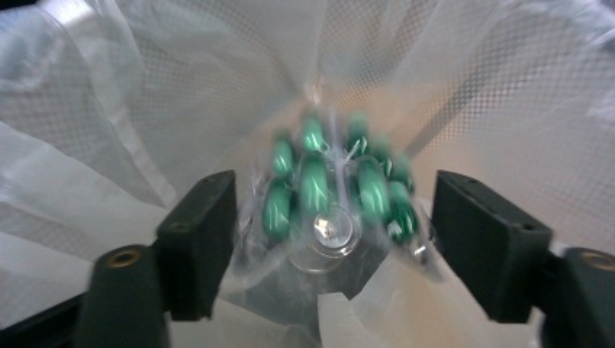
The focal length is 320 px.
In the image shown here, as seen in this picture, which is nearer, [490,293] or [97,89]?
[490,293]

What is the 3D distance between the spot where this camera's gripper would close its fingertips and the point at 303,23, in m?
0.097

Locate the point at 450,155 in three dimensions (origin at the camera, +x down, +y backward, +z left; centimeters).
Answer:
(-1.1, -19.9, -9.1)

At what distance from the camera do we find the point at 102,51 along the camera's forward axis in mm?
119

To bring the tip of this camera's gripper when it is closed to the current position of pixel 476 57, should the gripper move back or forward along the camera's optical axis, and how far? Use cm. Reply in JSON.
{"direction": "forward", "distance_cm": 3.4}

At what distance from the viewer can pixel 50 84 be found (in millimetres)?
108

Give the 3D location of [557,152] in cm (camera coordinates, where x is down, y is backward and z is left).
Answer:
(-0.8, -12.7, -10.2)

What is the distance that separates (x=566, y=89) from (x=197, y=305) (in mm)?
148

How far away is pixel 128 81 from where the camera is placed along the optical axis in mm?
138

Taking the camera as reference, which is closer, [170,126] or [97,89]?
[97,89]

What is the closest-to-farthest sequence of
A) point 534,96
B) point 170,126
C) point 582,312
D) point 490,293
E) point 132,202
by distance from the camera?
point 582,312, point 490,293, point 534,96, point 132,202, point 170,126

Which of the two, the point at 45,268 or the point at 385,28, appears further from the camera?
the point at 385,28

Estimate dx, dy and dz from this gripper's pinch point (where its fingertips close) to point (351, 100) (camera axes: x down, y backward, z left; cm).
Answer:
(-5.8, -10.9, -2.3)

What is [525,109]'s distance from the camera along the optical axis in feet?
0.458

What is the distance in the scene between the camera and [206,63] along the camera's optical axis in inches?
6.50

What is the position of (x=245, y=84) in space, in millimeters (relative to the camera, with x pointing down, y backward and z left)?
(-56, -197, 38)

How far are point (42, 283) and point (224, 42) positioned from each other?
12.5cm

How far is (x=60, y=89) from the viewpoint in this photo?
0.364 ft

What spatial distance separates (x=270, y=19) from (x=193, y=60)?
43 mm

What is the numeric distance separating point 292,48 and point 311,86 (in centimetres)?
3.8

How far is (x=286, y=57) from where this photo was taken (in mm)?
184

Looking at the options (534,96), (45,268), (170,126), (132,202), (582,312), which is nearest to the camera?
(582,312)

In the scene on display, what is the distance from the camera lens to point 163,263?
6.7cm

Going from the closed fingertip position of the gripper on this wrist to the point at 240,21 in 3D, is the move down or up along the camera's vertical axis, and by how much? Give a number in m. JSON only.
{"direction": "up", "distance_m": 0.080}

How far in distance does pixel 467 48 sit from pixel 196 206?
0.456ft

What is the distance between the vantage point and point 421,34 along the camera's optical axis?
0.154 meters
